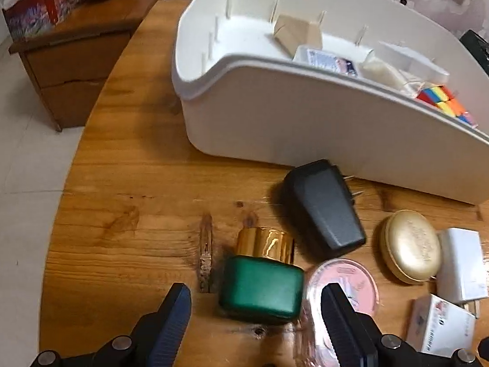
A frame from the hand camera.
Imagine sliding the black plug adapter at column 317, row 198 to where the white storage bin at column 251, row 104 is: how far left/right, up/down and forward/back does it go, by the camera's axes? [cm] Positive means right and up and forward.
-4, 4, -3
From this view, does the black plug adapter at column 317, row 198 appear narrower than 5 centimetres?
yes
